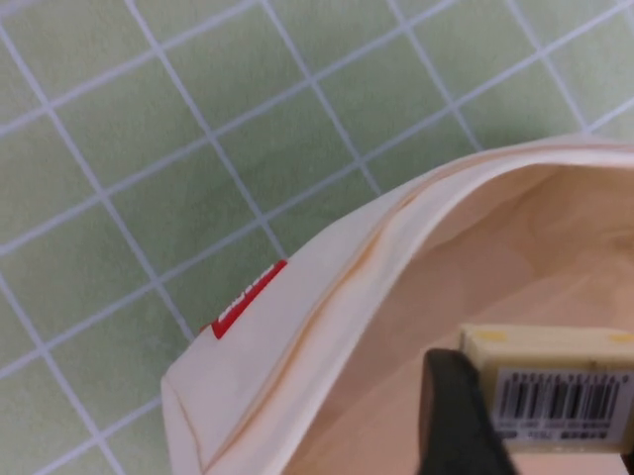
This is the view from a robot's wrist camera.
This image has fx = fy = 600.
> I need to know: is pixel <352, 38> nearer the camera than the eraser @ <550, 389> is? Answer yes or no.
no
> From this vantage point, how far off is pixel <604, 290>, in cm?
~25.4 cm
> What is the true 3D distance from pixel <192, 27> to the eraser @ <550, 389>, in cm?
~20.5 cm
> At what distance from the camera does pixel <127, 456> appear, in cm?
~23.5 cm
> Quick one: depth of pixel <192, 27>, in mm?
~248 mm
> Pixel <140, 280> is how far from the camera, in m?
~0.239 m
